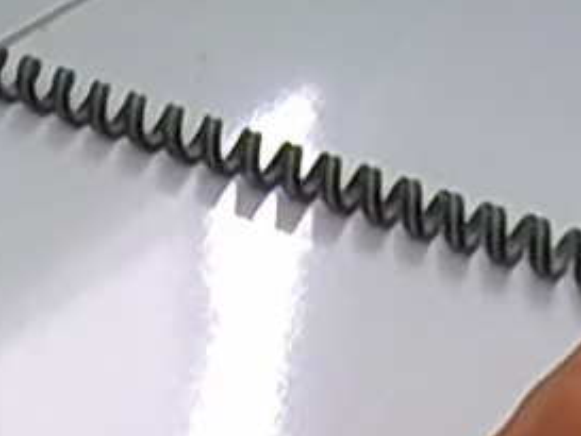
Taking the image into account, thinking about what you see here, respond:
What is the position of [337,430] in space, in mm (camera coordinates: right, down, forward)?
(12, 57, 372)

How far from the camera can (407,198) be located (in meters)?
0.361

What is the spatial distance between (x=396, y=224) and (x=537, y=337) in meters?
0.045

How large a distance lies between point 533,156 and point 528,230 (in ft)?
0.864

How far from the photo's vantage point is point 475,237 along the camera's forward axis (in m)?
0.360

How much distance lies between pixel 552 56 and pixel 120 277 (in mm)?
279

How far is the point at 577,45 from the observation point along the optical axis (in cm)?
58.8

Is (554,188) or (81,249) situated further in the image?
(554,188)

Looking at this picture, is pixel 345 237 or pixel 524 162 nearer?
pixel 345 237

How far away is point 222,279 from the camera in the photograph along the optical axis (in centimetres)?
38.0

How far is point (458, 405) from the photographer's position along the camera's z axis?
0.361m

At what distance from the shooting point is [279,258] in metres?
0.374

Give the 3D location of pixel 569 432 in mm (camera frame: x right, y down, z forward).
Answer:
(44, 34, 227)

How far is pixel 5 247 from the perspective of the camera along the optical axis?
1.253 ft

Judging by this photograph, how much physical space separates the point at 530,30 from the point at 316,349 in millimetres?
266

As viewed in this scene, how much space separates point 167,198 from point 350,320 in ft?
0.197

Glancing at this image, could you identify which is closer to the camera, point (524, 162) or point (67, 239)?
point (67, 239)

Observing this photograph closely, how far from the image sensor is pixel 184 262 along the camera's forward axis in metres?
0.381

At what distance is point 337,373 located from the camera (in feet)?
1.217

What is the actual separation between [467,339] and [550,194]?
0.275m

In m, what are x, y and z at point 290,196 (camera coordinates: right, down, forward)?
(0.000, -0.006, 0.369)
